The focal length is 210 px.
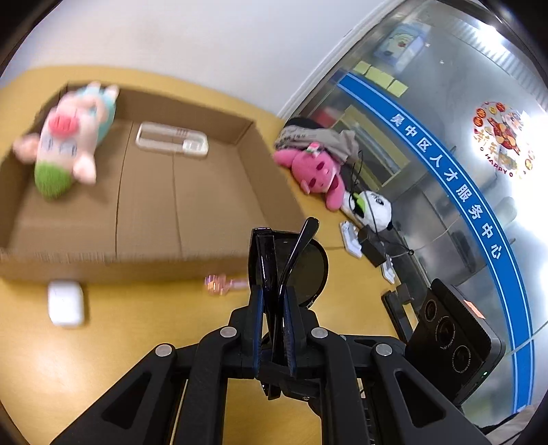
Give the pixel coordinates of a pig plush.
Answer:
[69,137]

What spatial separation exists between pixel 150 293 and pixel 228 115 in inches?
15.46

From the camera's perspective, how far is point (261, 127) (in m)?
0.721

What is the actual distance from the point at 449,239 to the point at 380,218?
11.47 inches

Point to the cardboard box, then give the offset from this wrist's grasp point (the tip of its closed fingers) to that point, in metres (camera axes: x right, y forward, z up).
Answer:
[212,219], offset (-0.090, 0.186, 0.060)

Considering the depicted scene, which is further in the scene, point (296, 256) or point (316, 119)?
point (316, 119)

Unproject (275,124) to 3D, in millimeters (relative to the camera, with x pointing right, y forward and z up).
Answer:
(18, 844, 495)

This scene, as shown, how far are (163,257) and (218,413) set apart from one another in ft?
0.474

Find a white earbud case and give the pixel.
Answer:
(65, 303)

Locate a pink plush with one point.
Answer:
(314, 171)

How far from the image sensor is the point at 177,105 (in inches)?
13.25

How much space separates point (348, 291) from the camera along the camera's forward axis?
0.429 m

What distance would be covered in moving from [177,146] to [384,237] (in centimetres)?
66.4

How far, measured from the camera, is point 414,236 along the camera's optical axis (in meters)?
0.647

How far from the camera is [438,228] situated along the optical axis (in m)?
0.575

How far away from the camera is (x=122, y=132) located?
0.291 m

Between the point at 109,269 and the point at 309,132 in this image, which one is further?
the point at 309,132

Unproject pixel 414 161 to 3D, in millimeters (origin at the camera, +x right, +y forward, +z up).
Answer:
(541, 627, 282)

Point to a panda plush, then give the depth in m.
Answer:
(373,205), 0.619 m

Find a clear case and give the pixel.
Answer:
(171, 140)

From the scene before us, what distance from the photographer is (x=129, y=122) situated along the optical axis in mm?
312

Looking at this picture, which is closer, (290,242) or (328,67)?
(290,242)

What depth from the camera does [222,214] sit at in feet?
1.099
